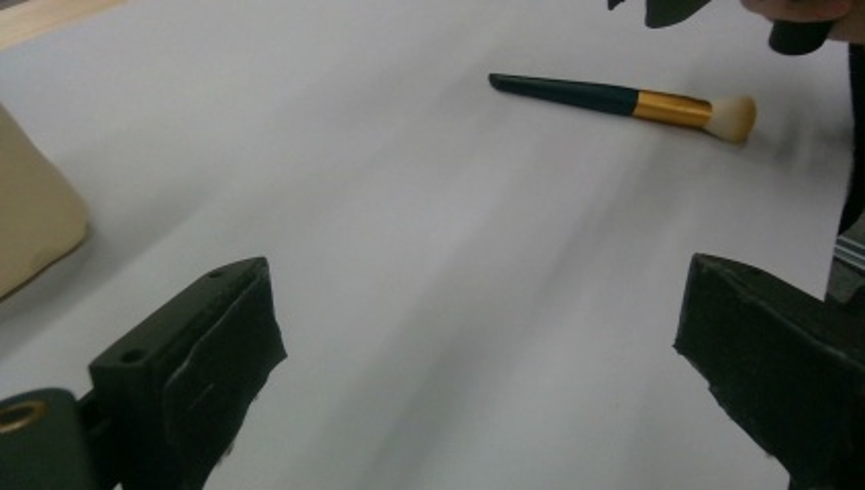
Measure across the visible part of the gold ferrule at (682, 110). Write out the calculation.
Actual size ~ 4.7 cm
Endpoints: (637, 102), (709, 116)
Size in the image = sqrt((709 - 637)**2 + (116 - 102)**2) = 73 px
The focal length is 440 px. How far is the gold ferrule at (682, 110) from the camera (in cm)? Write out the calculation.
Depth = focal length * actual size / size in the image = 440 * 4.7 / 73 = 28.3 cm
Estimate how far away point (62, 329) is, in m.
0.187
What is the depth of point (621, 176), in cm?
26.5
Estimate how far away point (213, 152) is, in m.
0.254
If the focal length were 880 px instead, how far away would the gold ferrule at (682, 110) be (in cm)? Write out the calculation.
Depth = focal length * actual size / size in the image = 880 * 4.7 / 73 = 56.7 cm
